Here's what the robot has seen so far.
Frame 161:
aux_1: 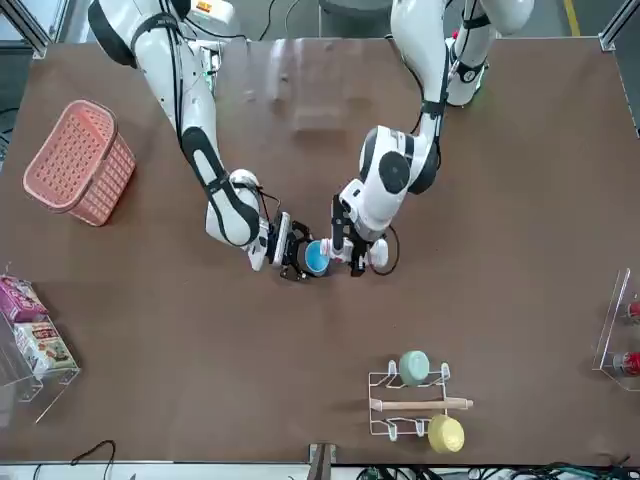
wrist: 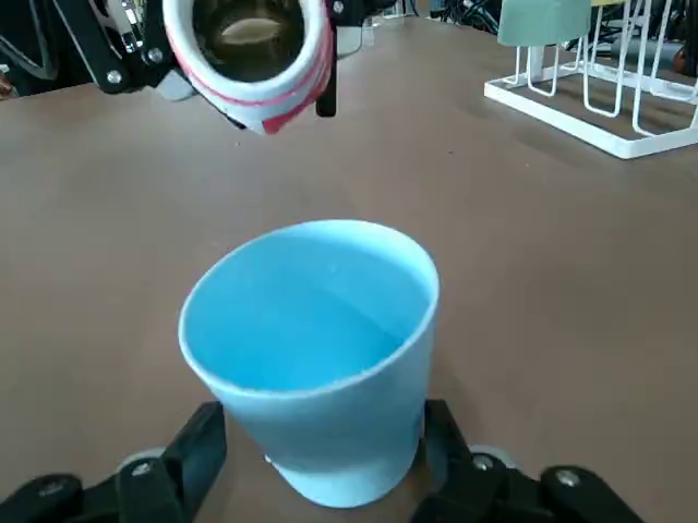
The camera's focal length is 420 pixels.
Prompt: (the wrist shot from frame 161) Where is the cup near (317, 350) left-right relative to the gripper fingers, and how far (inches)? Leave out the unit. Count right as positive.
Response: -0.2

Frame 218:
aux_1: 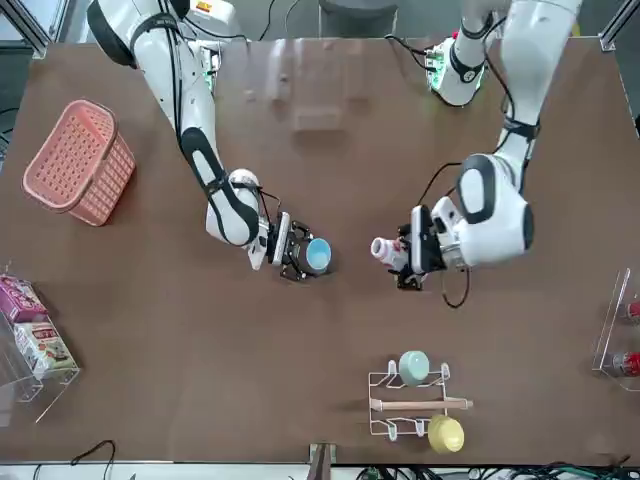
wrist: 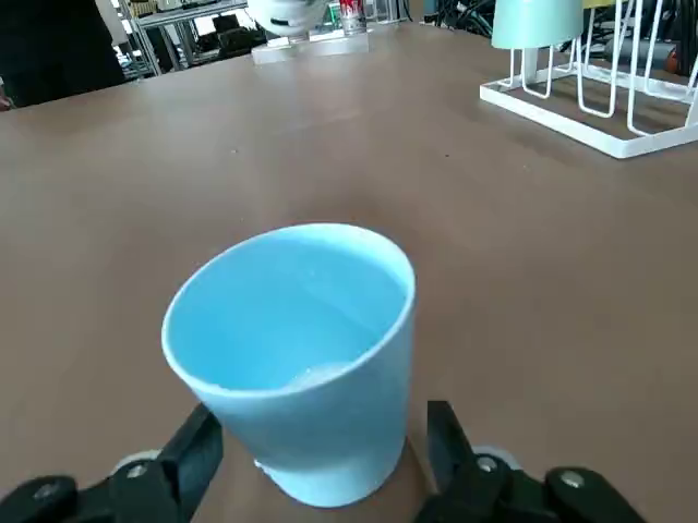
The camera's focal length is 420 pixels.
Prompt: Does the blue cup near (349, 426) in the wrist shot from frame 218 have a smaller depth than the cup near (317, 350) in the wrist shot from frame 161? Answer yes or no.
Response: yes

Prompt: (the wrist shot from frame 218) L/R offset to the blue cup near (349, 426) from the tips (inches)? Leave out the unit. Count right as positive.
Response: 0.3

